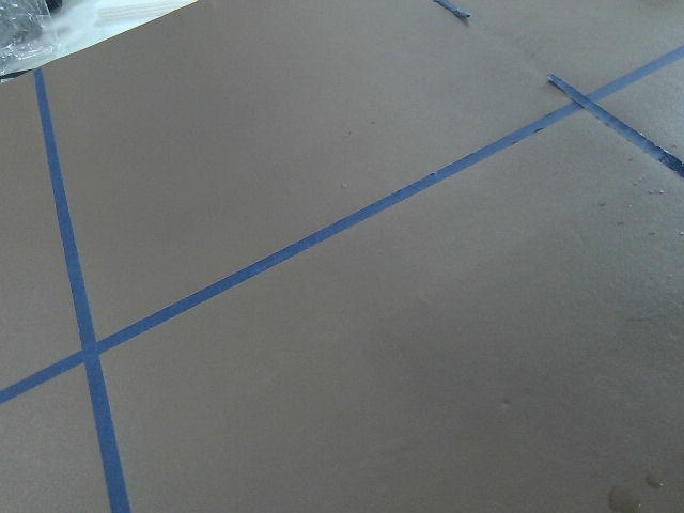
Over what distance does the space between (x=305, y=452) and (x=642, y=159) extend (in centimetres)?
29.7

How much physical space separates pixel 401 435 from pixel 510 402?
2.41 inches

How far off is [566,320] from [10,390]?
0.35 metres

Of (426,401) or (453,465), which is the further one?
(426,401)

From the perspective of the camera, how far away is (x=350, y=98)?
17.12 inches

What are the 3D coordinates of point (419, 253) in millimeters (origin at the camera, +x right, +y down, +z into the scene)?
(51, -4, 331)

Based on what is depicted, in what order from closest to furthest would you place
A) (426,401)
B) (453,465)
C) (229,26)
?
(453,465) < (426,401) < (229,26)

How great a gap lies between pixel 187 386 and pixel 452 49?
0.36 m

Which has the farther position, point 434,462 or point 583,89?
point 583,89

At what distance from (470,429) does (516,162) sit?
197 millimetres

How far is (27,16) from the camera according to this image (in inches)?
29.79

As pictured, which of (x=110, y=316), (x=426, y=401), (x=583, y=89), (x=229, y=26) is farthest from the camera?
(x=229, y=26)

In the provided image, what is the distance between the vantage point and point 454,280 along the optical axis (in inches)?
12.40

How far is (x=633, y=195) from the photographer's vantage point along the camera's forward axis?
32.9cm

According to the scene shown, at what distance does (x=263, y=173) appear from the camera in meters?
0.40

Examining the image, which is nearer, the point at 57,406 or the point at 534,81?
the point at 57,406

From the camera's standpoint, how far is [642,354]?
26.9 cm

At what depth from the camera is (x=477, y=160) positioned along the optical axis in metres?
0.37

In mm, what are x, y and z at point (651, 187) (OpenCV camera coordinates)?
(205, -48, 330)

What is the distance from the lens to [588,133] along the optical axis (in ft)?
1.20

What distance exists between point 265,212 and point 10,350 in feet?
0.66

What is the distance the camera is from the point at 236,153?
41.9 cm

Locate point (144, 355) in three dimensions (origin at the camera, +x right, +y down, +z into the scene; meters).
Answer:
(-0.128, 0.062, 0.322)
